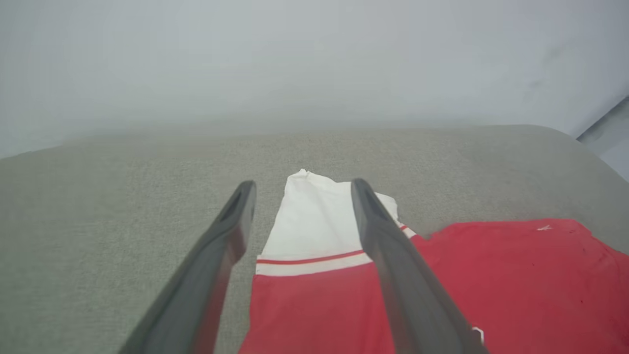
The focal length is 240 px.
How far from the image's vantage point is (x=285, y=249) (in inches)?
9.82

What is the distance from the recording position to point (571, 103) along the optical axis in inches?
28.70

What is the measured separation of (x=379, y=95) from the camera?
56.2cm

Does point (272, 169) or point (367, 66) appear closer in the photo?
point (272, 169)

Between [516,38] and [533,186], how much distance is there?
37.5 cm

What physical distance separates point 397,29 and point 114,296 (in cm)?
56.5

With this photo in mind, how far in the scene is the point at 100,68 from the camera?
0.406 metres

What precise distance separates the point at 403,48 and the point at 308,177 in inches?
14.18

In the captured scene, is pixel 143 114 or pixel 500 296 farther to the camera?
pixel 143 114

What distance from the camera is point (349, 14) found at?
42.0cm

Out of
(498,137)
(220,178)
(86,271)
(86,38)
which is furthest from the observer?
(498,137)

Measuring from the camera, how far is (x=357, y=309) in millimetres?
211

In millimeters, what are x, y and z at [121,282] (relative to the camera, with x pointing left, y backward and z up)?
(175, -212, -106)

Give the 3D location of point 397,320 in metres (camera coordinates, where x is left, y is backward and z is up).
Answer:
(-0.021, -0.059, -0.038)

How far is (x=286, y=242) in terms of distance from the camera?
0.834ft

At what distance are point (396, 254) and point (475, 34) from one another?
0.614m

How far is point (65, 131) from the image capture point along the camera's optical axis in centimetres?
47.9

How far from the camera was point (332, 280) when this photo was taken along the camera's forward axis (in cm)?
22.6

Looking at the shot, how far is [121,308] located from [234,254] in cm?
20.6

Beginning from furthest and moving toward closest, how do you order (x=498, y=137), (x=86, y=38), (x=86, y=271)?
(x=498, y=137) → (x=86, y=38) → (x=86, y=271)

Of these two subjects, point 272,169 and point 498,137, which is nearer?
point 272,169

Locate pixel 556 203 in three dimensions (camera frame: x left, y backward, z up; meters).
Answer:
(-0.361, -0.344, -0.054)

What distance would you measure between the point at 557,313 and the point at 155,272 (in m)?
0.403
